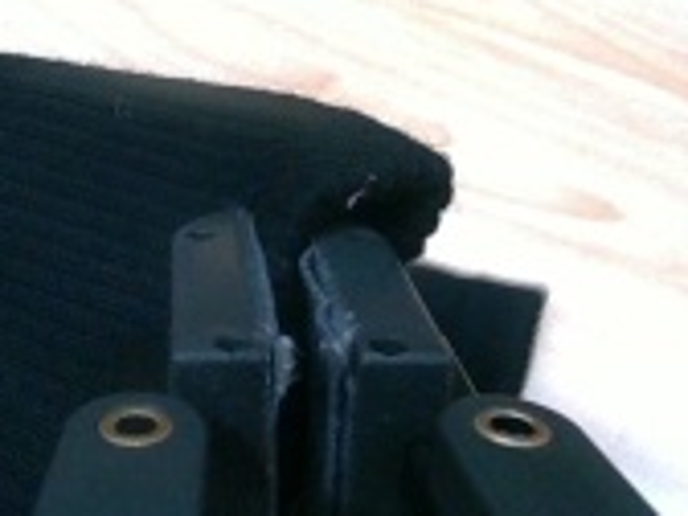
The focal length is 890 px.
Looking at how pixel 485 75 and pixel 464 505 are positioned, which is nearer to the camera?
pixel 464 505

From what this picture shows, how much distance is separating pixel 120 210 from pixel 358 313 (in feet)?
0.139

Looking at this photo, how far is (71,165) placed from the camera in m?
0.117

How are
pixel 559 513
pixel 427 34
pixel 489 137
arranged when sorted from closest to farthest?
pixel 559 513
pixel 489 137
pixel 427 34

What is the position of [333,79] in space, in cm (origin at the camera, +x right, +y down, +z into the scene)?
(-0.4, -5.7, 28.7)

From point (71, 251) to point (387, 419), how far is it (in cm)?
5.2

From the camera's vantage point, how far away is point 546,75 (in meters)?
0.292

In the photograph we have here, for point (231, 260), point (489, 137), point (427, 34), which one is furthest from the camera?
point (427, 34)

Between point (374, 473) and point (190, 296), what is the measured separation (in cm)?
2.3

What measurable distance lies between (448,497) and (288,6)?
25.6 centimetres

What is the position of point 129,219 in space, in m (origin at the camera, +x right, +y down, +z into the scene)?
(-0.027, -0.005, 0.110)

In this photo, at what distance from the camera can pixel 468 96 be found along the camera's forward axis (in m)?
0.286

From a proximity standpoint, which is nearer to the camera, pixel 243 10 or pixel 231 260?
pixel 231 260

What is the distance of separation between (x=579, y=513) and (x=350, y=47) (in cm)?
24.6

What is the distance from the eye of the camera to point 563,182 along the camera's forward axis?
0.269 metres

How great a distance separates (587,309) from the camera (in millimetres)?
247

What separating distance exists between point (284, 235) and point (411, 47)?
0.681ft

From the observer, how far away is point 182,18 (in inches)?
11.75

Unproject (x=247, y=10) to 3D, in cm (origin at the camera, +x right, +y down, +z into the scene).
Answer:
(-3.3, -8.5, 30.2)

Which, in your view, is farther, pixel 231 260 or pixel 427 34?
pixel 427 34

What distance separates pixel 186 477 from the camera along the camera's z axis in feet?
0.209

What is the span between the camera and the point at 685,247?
0.851 feet

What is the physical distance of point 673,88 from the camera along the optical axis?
0.956 feet
